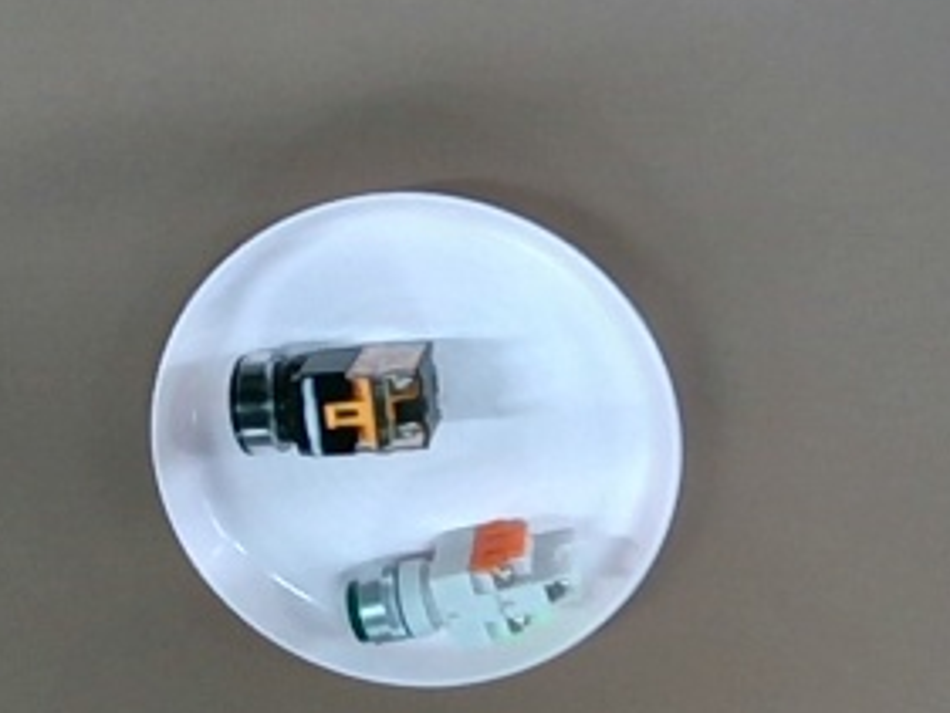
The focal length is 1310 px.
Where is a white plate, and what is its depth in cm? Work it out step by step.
Location: (559, 434)
Opposite edges: (153, 439), (681, 439)
Span in the image = 681 - 153 = 528 px
Real span ≈ 18.4 cm
Distance = focal length × real span / span in the image = 1310 × 18.4 / 528 = 45.7 cm
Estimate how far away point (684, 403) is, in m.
0.460
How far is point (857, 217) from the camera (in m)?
0.436
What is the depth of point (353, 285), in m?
0.447
